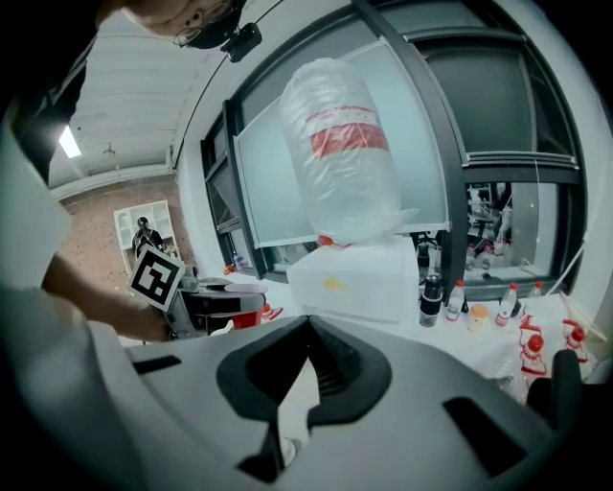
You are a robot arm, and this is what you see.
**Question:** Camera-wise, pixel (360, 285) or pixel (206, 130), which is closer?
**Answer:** Pretty sure it's pixel (360, 285).

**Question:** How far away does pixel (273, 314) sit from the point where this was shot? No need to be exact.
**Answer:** It's roughly 80 cm from the lens.

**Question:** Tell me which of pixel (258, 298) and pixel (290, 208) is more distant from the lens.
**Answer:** Pixel (290, 208) lies farther out.

